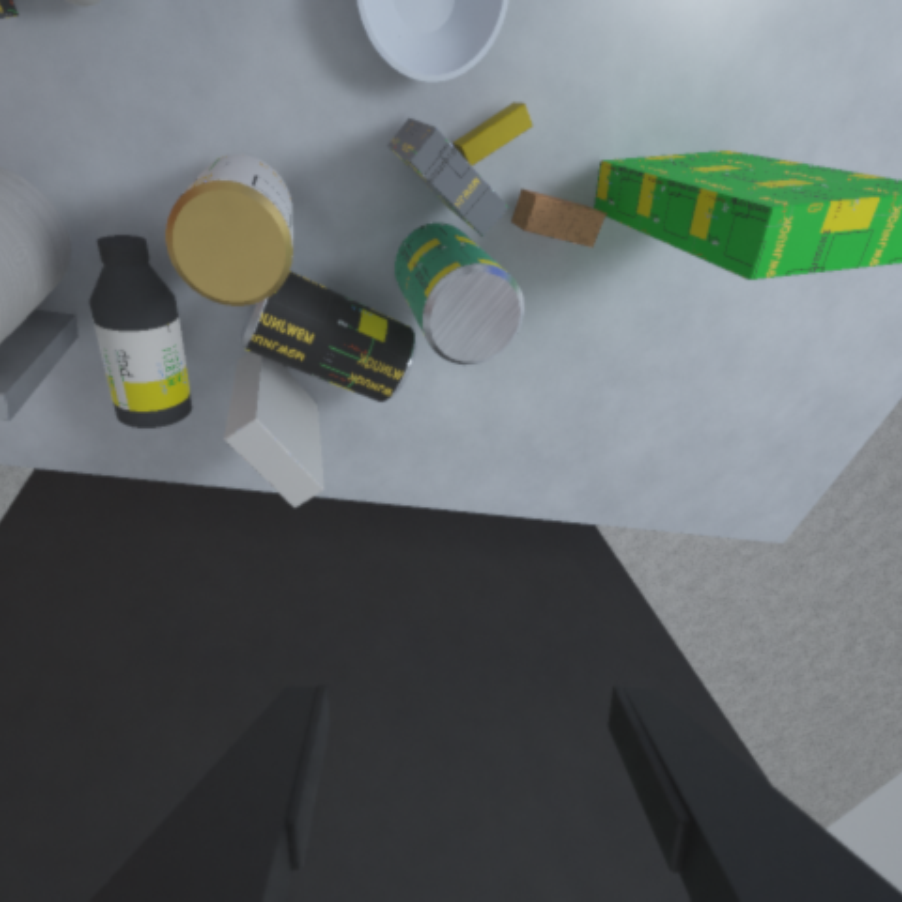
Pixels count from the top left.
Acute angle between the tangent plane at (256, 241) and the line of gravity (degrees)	90
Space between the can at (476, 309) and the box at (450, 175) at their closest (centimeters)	0.9
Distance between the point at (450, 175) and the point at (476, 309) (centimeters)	7.9
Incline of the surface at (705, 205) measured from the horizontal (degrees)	90
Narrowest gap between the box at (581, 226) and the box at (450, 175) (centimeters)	3.9
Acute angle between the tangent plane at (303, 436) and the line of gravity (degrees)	0
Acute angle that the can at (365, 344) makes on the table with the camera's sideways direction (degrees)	31
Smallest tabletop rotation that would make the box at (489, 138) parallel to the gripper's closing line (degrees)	29
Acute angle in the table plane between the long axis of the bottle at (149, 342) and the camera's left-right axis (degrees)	83
